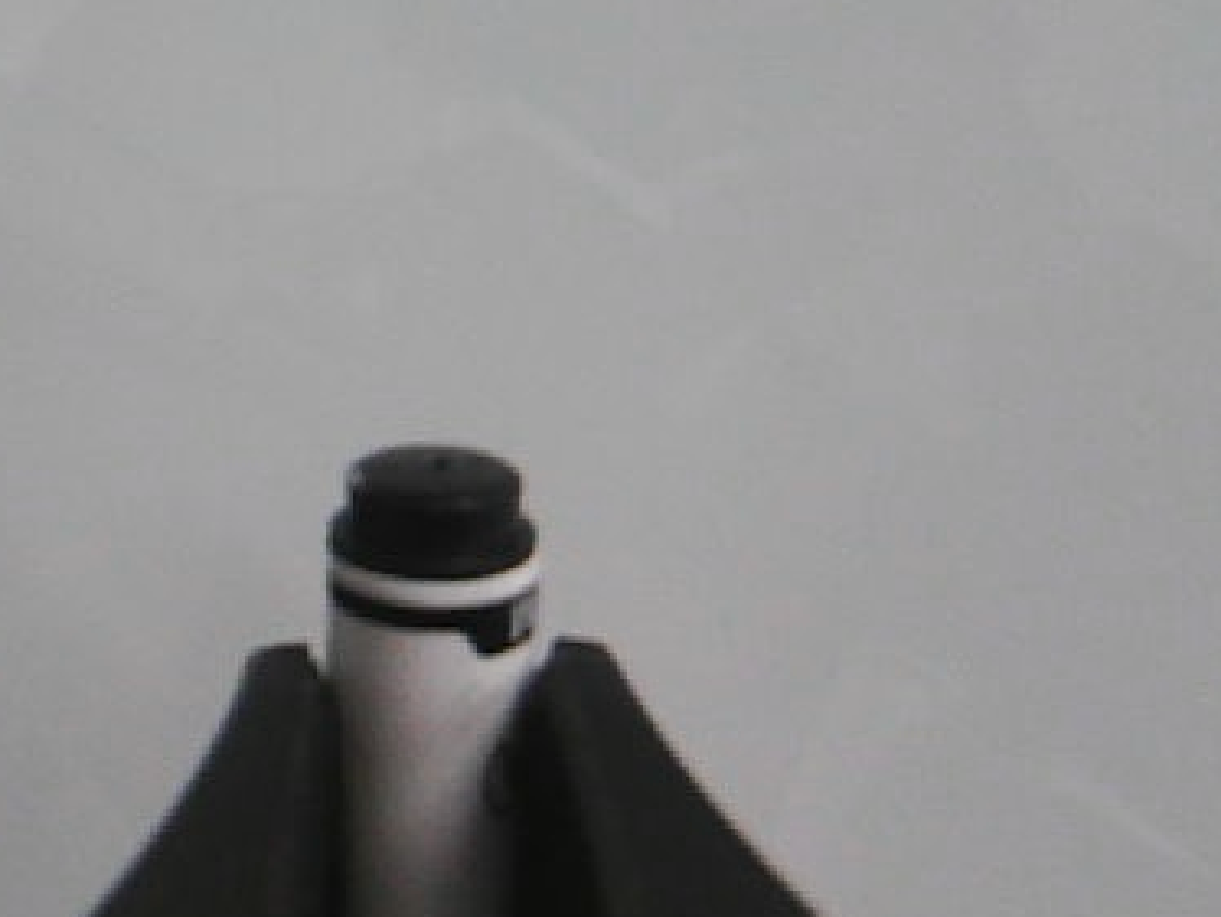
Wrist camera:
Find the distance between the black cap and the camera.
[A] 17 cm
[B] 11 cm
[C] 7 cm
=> [B]
